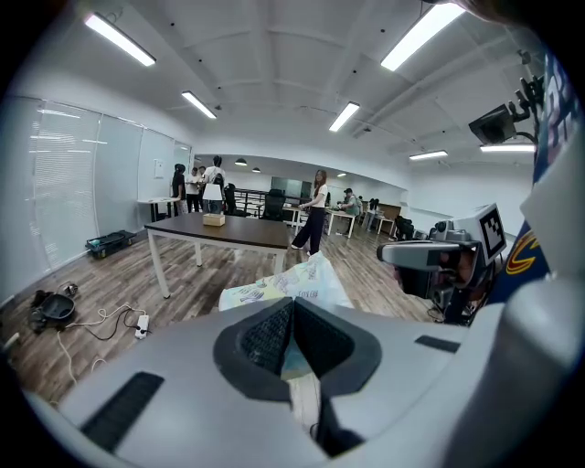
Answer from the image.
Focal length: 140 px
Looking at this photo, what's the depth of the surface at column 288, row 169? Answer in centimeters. approx. 562.0 cm
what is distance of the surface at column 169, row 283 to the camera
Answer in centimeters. approx. 124.4 cm
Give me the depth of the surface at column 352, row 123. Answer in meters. approx. 3.313 m
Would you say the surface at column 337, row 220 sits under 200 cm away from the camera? no
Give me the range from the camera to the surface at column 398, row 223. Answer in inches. approx. 156.5 in
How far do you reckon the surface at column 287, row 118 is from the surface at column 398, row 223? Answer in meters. approx. 4.976 m
